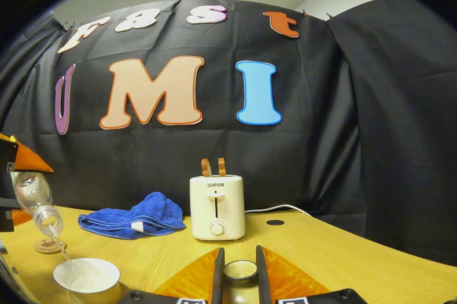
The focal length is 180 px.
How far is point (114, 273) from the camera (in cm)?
15.1
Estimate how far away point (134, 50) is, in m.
0.525
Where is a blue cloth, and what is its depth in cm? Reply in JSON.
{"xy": [155, 215], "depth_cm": 50.0}
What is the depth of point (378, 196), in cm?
62.7
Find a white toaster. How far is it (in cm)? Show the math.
Location: (217, 192)
Opposite edges: (190, 209), (244, 207)
Span in the image = √((244 − 190)² + (209 − 207)²) = 54 px
Actual span ≈ 13.4 cm
Distance from the camera = focal length × actual span ÷ span in the image = 180 × 13.4 ÷ 54 = 44.7 cm
